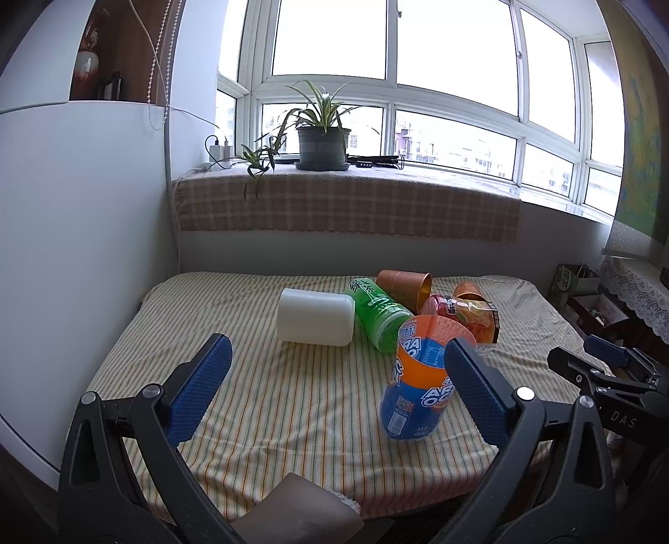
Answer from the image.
Q1. How much further away from here is the point at <320, 130> than the striped table located at <292, 401>? Use centimeters. Roughly is fine. Leave out the unit.
A1. 32

Q2. Camera distance of the point at <204, 252>? Use centimeters. Roughly is fine. Leave out the unit.
A2. 59

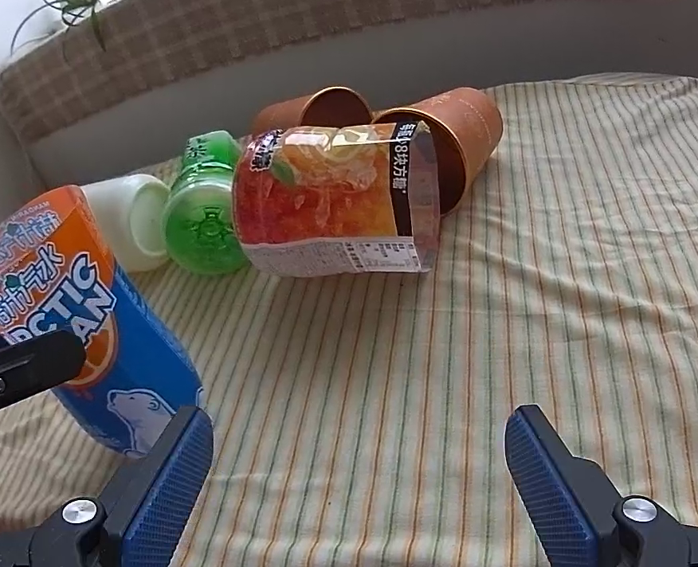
Q3. Camera distance of the table located at <608, 311>? Use centimeters. Roughly is fine. Leave out the unit.
A3. 21

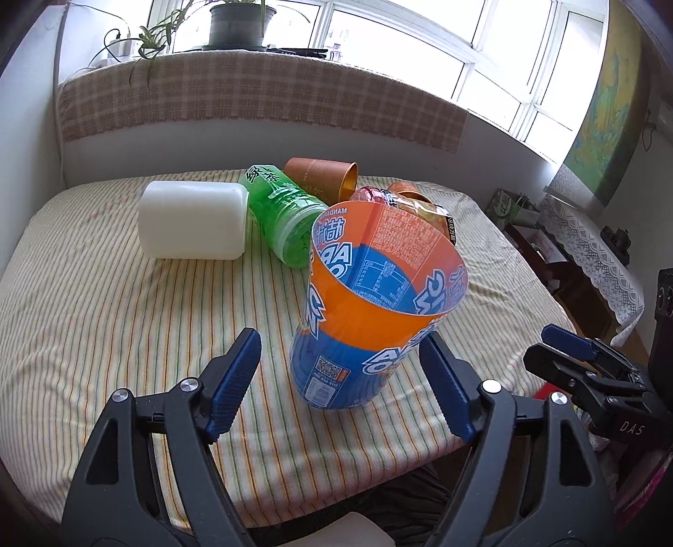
Q4. Camera distance of the point at <327, 120>? Use centimeters. Roughly is fine. Leave out the unit.
A4. 44

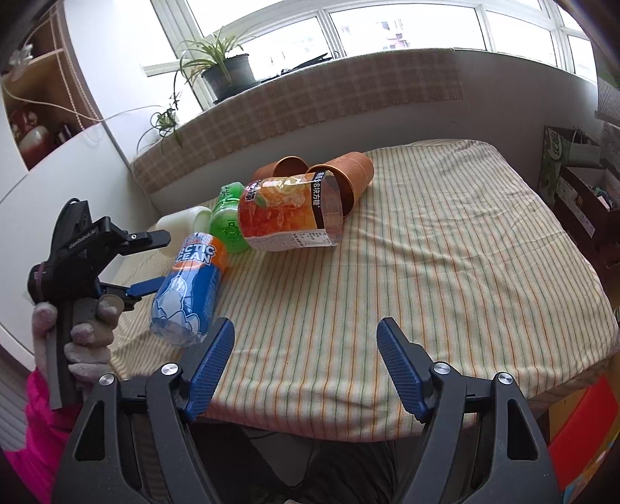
Q5. Camera distance of the point at <420, 81>? Use centimeters. Roughly is fine. Leave out the unit.
A5. 35

